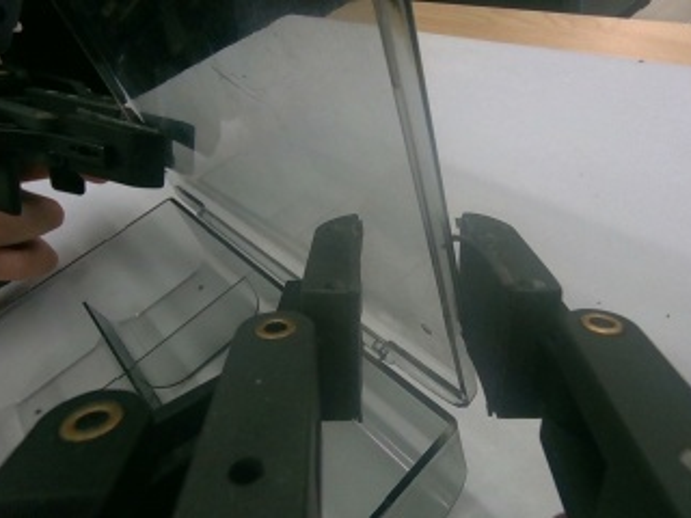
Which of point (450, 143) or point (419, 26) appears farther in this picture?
point (419, 26)

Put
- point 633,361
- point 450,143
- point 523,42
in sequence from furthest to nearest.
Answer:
point 523,42 → point 450,143 → point 633,361

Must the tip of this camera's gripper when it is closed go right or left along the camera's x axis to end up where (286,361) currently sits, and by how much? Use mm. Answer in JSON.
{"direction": "left", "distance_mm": 25}

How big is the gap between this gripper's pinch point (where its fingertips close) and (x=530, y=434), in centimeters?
7.9

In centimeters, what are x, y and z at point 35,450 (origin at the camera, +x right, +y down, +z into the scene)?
(-3.6, 2.2, 5.7)

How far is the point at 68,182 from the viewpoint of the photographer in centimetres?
23.5

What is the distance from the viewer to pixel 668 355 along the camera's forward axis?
15.5 centimetres

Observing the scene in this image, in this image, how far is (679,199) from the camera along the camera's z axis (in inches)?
7.86

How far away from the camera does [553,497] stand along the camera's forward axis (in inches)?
5.39

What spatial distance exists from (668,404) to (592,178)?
19.9 centimetres

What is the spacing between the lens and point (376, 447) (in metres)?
0.163

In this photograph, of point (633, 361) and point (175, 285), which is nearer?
point (633, 361)

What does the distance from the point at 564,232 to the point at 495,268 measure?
0.471ft

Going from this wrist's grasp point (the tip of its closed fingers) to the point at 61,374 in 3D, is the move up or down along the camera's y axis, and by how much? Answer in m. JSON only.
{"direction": "down", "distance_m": 0.050}

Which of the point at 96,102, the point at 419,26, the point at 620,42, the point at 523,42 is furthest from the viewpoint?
the point at 419,26

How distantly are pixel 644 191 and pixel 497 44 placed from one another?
19.9cm

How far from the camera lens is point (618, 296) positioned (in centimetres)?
17.6

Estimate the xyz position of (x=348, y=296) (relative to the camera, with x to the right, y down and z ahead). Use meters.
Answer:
(0.001, 0.006, 0.078)

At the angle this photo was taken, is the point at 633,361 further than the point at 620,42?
No

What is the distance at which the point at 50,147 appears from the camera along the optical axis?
19.5 cm

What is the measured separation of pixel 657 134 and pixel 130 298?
0.282 metres

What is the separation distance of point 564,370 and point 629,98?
0.844ft

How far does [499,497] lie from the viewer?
141 millimetres

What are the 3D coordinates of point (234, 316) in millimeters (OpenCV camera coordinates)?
(-52, 27, 226)

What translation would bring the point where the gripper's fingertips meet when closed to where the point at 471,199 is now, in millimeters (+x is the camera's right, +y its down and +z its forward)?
(49, -37, 127)

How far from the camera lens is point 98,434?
2.29 inches

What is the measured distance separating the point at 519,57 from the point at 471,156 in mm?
122
